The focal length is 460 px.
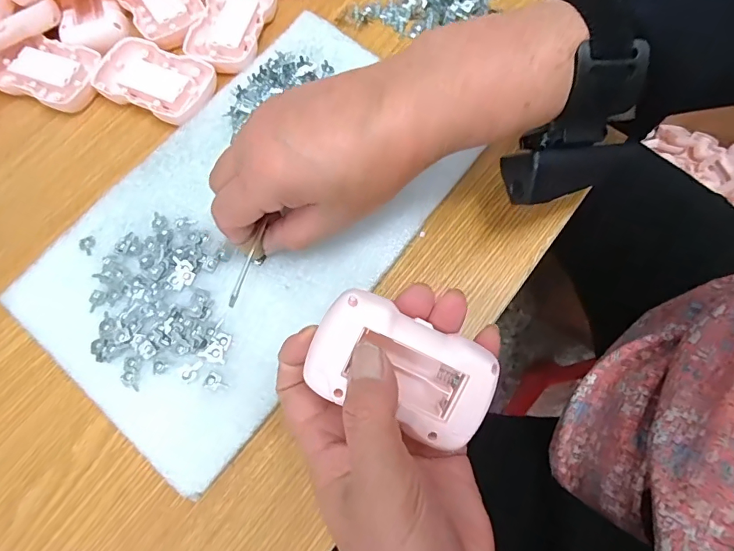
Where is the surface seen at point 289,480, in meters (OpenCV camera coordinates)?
(-0.044, 0.115, 0.256)

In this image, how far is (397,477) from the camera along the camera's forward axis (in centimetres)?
17.7

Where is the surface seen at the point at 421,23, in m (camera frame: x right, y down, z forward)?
(0.044, -0.205, 0.371)

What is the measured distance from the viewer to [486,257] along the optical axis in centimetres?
29.6

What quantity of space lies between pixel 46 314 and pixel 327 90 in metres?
0.22

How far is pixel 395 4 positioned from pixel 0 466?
0.42 metres

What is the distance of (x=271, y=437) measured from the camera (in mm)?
262

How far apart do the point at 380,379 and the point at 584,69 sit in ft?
0.56

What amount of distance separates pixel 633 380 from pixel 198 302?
299 millimetres

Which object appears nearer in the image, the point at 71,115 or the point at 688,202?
the point at 71,115

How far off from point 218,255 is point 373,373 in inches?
5.94

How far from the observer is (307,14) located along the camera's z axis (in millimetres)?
371

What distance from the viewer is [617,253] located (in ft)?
1.78

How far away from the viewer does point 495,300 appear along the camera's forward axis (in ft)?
0.93

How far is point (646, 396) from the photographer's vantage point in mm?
304

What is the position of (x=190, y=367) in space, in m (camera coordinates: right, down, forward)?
(-0.104, 0.054, 0.269)

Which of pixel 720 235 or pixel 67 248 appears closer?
pixel 67 248

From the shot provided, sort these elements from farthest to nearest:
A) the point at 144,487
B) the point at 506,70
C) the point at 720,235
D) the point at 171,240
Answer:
the point at 720,235 → the point at 171,240 → the point at 144,487 → the point at 506,70

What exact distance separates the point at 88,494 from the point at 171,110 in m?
0.26

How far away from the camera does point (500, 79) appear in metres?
0.21

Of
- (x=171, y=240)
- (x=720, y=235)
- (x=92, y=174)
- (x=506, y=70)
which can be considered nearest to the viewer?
(x=506, y=70)

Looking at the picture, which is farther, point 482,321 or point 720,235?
point 720,235

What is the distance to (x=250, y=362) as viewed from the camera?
0.889 ft
